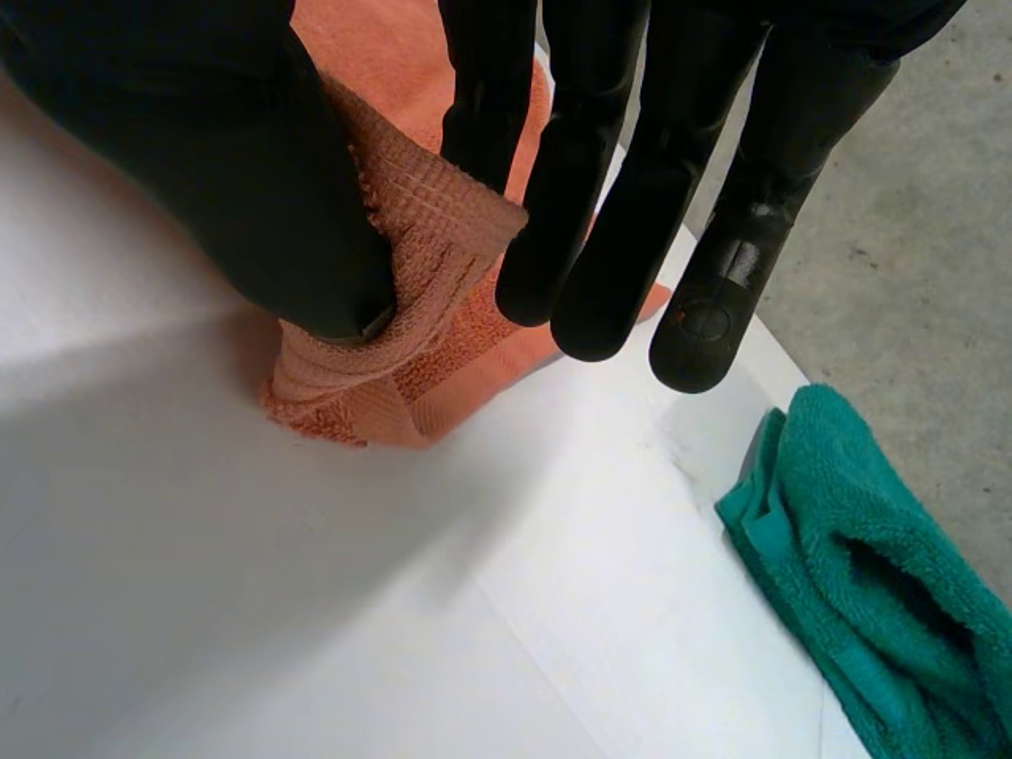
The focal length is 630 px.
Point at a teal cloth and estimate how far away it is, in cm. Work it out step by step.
Position in the image: (905, 631)
Edges: (802, 642), (950, 543)
Size in the image = √((950 − 802)² + (642 − 543)²) = 178 px
Real size ≈ 7.8 cm
Distance = focal length × real size / size in the image = 630 × 7.8 / 178 = 27.6 cm
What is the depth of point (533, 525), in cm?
21.1
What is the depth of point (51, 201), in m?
0.16
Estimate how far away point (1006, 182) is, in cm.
51.8
